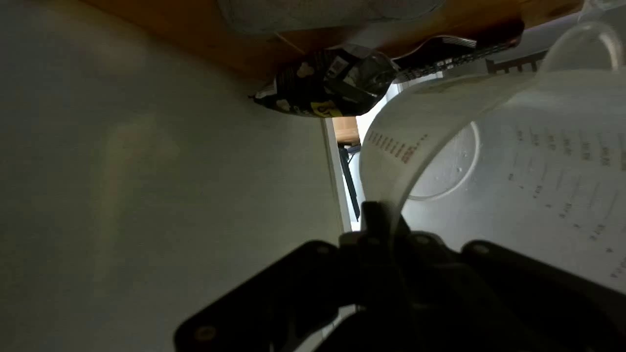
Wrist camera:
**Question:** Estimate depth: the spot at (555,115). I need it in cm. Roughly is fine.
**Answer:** 18

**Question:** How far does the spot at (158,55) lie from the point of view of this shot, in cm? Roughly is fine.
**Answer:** 38

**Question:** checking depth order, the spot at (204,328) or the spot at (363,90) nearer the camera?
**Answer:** spot at (204,328)

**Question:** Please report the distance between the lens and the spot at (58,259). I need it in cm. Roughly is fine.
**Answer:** 28

